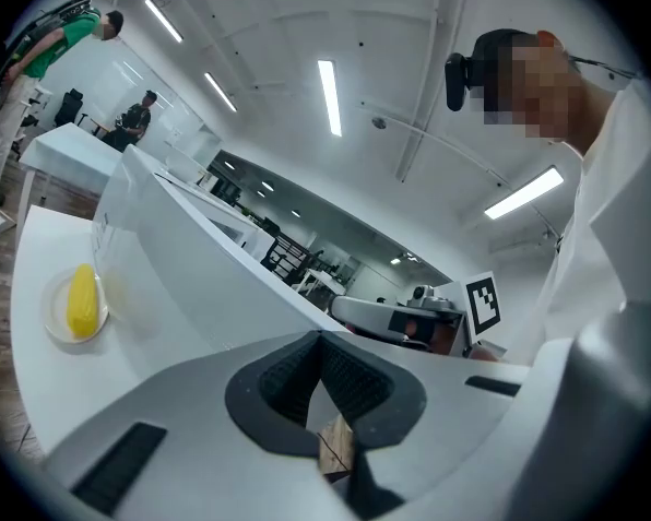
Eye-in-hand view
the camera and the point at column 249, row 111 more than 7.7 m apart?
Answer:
nope
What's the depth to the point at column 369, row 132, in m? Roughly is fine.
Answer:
2.6
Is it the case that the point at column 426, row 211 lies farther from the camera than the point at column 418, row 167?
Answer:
yep
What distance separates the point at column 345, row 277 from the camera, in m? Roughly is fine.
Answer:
5.3
